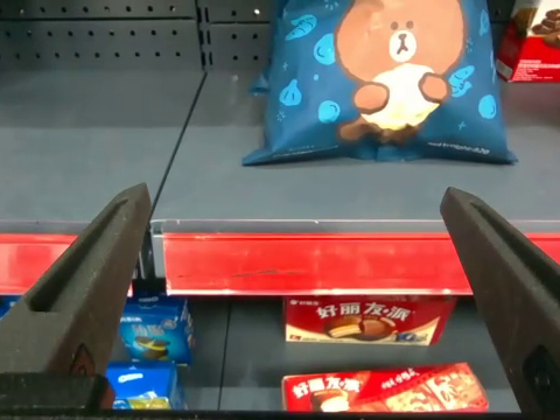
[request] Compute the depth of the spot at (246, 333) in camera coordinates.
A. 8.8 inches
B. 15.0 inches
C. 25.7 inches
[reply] C
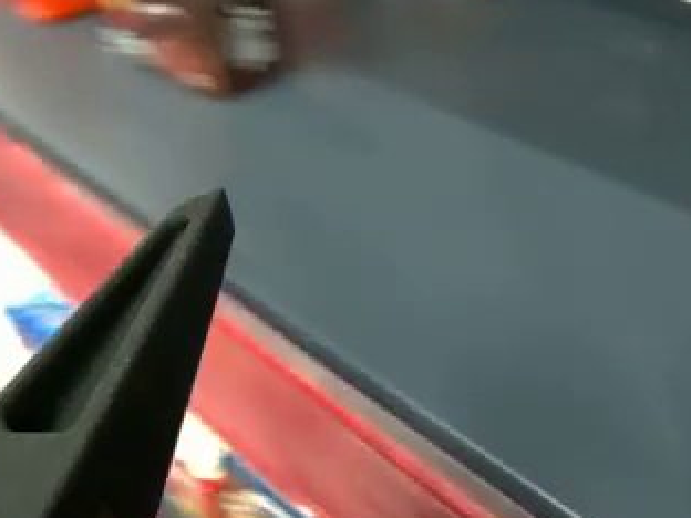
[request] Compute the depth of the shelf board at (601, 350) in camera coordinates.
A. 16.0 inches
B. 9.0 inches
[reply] B
